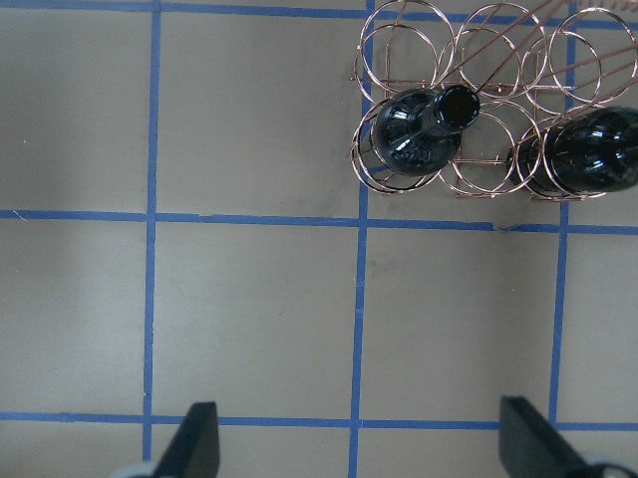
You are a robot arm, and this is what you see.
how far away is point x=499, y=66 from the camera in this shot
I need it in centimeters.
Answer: I'd estimate 52.8 cm.
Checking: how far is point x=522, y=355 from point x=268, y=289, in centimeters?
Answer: About 31.1 cm, straight-line.
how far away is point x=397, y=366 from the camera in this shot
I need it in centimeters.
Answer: Estimated at 54.8 cm.
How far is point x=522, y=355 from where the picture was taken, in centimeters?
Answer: Its depth is about 55.0 cm.
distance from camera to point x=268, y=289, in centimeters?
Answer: Approximately 54.1 cm.
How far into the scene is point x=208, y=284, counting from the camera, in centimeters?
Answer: It's 53.9 cm away.
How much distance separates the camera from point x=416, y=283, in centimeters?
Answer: Its depth is about 54.4 cm.
